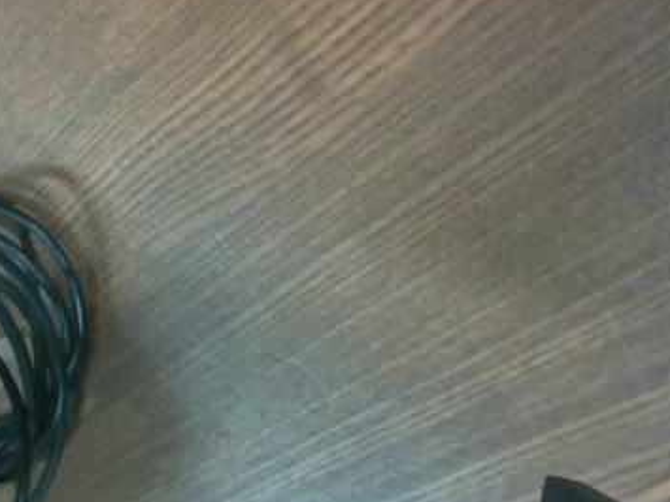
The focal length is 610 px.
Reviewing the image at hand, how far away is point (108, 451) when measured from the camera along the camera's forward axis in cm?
19.0

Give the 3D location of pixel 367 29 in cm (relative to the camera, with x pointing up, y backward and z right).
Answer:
(5.5, -15.7, 0.7)

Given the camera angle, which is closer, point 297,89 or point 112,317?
point 297,89

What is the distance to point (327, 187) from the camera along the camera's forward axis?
16.4 cm

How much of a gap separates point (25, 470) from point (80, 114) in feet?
0.386

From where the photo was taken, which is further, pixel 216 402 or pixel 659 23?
pixel 216 402

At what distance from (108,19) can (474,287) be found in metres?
0.126

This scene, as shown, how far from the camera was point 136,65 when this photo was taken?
171 millimetres

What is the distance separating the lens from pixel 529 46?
150 millimetres

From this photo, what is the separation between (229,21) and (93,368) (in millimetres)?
113

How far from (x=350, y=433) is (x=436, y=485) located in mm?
27

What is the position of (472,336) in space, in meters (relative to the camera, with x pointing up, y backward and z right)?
(-0.022, -0.161, 0.034)

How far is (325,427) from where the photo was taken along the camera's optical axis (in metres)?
0.172

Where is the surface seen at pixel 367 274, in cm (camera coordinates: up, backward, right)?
(-0.6, -16.5, 0.8)

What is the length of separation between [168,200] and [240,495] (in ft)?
0.300

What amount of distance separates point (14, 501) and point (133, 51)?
0.525 ft

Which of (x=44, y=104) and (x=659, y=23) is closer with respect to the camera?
(x=659, y=23)

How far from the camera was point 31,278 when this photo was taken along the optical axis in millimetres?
185

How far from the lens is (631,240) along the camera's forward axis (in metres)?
0.151

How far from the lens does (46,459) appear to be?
0.191 meters

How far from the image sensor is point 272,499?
179 millimetres
